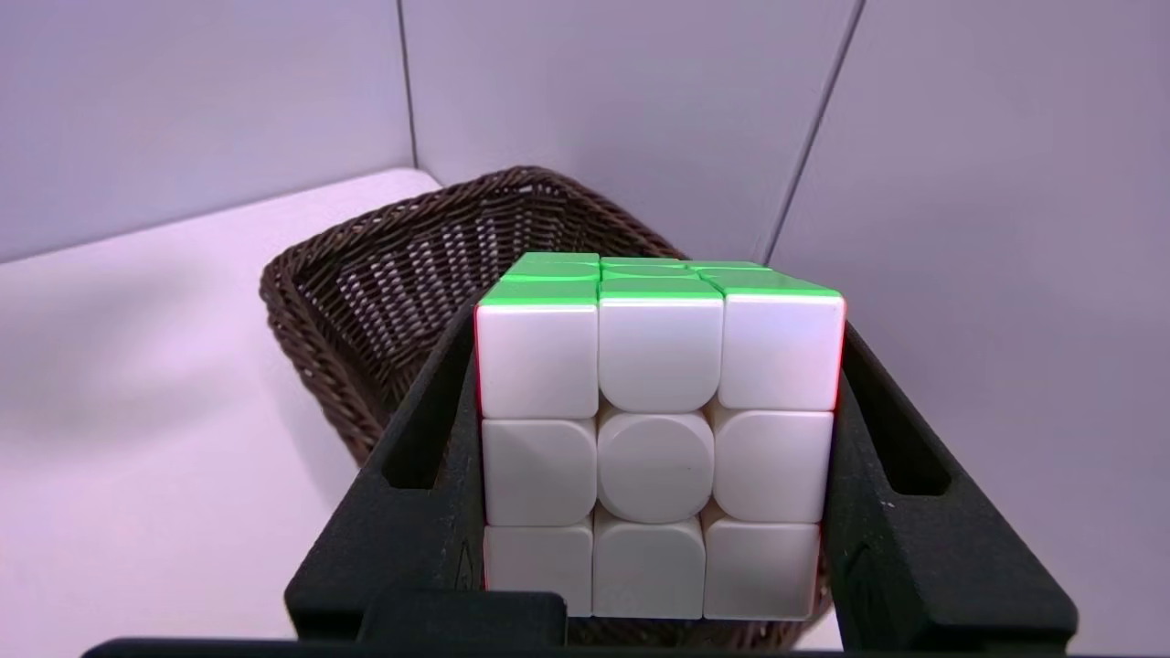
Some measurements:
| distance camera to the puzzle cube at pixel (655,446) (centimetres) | 10.2 |
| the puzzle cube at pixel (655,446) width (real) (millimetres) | 20 |
